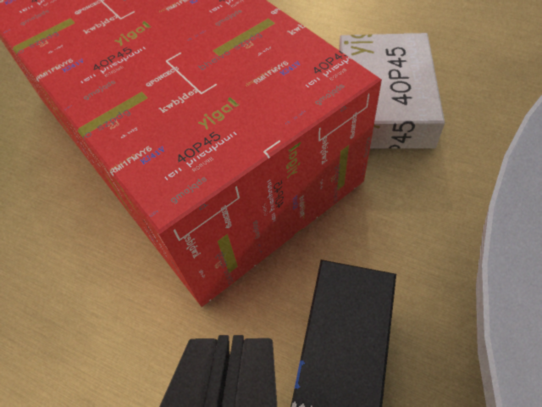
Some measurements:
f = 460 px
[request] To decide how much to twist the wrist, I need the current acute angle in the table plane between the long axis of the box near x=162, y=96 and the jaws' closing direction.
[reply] 51 deg
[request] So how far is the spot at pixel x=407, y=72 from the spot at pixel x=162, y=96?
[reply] 0.115 metres
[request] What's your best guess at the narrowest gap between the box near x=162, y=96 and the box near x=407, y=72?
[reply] 0.005 metres
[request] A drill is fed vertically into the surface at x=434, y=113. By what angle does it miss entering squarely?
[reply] 0 deg
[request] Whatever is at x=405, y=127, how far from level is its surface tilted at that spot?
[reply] 89 deg
